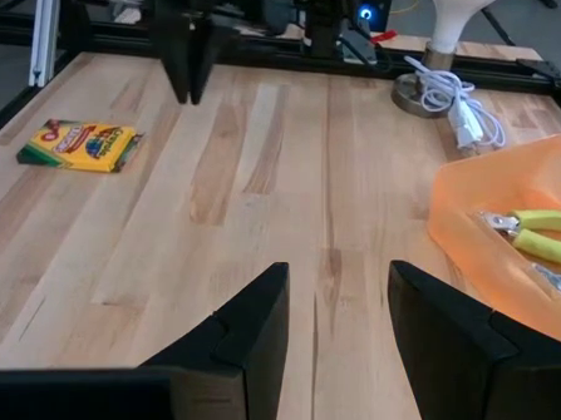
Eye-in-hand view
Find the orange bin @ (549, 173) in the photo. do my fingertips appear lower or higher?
The fingertips are lower in the photo.
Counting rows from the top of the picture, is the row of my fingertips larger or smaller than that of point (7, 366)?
The row number is smaller for the fingertips.
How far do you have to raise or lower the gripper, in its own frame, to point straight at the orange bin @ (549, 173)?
The gripper's vertical error to the orange bin @ (549, 173), expressed in its own frame, is 0.059 meters down.
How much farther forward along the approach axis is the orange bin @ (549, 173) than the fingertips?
Moving straight along its axis, the tool tip reaches the level of the orange bin after 0.329 meters.
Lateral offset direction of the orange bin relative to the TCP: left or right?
From the hand's current position, the orange bin is to the right.
